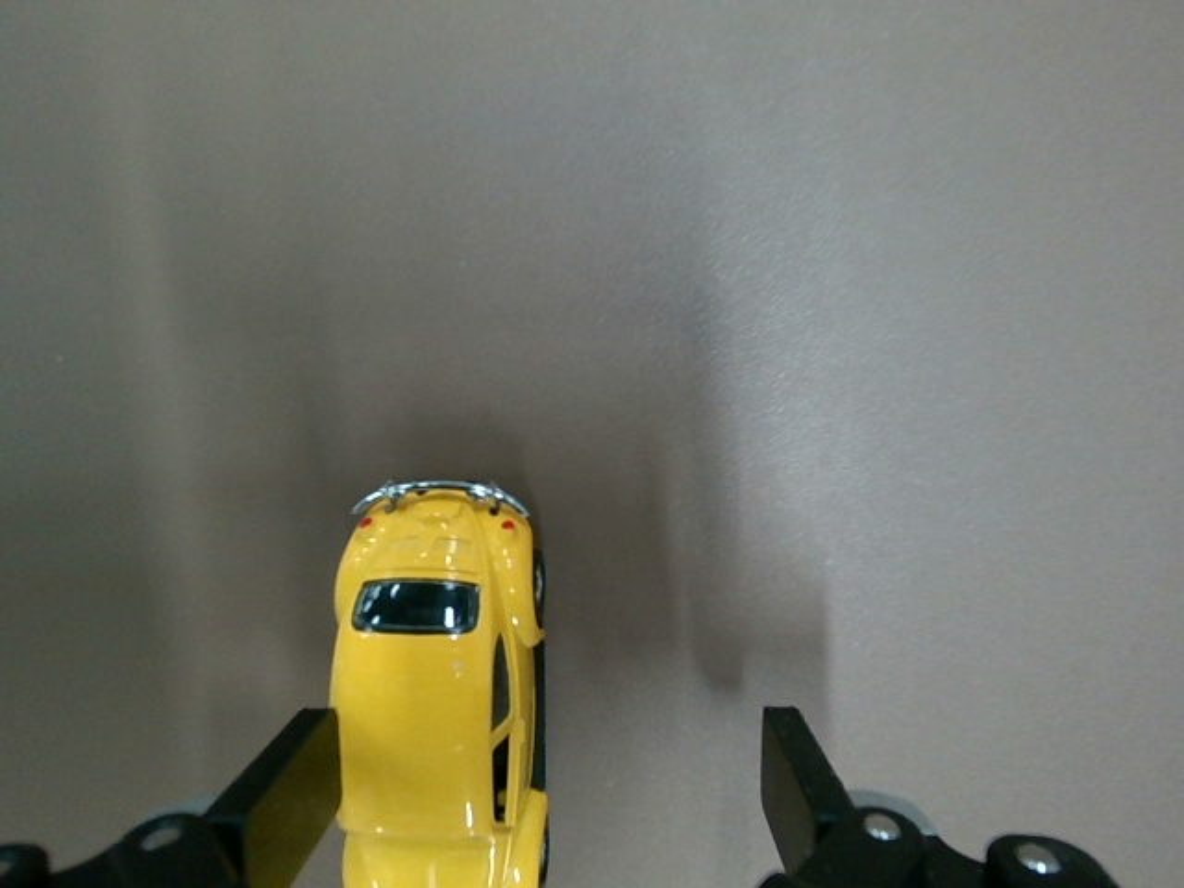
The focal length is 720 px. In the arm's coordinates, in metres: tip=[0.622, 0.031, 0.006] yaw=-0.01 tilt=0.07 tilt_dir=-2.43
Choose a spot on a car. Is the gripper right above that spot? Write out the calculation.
Car: at (439, 694)
Where the gripper would land: (560, 691)
Offset right in the image ≈ -0.021 m
Offset up in the image ≈ 0.016 m
Image right, in the arm's axes = (cos(yaw), sin(yaw)) = (cos(-0.01), sin(-0.01)) = (1.000, -0.010)
Image up, in the arm's axes = (-sin(yaw), cos(yaw)) = (0.010, 1.000)
Move = offset right × image right + offset up × image up = -0.021 × (1.000, -0.010) + 0.016 × (0.010, 1.000) = (-0.021, 0.016) m
Target = tip + move = (0.622, 0.031) + (-0.021, 0.016) = (0.601, 0.047) m
Length of the move = √((-0.021)² + 0.016²) = 0.026 m
Lined up (within 0.02 m)? 0.026 ≥ 0.02, so no
